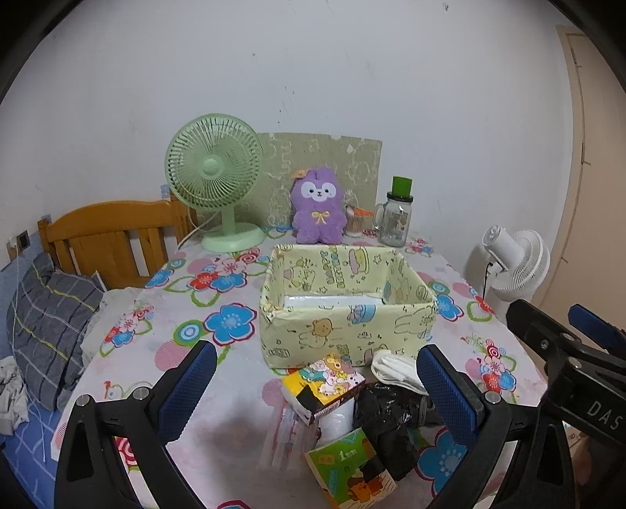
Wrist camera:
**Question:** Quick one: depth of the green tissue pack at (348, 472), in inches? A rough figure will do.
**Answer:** 6 inches or so.

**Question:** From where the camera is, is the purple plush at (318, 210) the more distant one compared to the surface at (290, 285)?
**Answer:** Yes

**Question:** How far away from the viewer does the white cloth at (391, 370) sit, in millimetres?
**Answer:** Its depth is about 207 millimetres.

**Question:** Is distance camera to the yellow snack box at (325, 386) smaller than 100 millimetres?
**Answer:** No

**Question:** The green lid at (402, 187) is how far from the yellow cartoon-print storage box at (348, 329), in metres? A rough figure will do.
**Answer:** 0.46 metres

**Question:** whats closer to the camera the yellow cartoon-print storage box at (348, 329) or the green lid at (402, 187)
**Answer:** That would be the yellow cartoon-print storage box.

